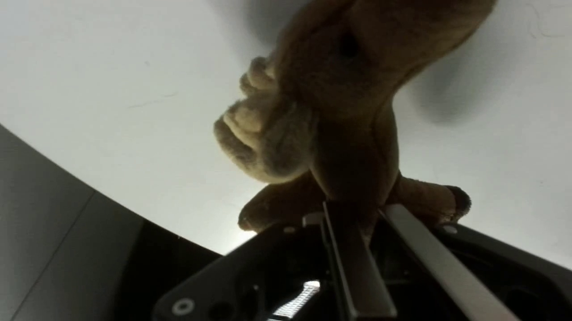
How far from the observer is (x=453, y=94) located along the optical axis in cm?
19.5

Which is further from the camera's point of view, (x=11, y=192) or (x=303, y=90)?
(x=11, y=192)

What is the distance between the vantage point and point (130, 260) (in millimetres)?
910

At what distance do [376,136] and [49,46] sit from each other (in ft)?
0.633

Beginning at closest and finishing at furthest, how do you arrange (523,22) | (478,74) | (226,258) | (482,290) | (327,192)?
(482,290) → (226,258) → (327,192) → (523,22) → (478,74)

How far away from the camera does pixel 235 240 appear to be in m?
0.324

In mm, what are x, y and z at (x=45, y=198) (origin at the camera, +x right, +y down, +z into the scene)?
(-437, 66, 594)

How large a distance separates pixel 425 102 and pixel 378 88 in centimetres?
10.2

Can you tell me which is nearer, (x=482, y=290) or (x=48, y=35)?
(x=482, y=290)

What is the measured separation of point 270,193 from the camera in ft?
0.514

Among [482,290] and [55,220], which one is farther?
[55,220]

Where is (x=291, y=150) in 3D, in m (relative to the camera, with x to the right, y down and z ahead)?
(0.001, -0.005, 0.126)

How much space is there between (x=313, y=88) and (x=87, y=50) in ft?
0.493

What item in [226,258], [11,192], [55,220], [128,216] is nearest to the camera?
[226,258]

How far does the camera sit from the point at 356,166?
0.431ft

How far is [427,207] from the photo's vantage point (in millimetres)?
150

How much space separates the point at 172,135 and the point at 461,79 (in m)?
0.189

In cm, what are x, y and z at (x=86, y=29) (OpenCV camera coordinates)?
(-11.2, -7.4, 18.2)

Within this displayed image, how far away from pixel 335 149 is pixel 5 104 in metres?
0.234

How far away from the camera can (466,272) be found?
0.297ft

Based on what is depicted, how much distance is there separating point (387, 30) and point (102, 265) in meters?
0.900

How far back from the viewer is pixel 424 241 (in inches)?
4.20

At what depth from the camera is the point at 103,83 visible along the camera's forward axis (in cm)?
20.6
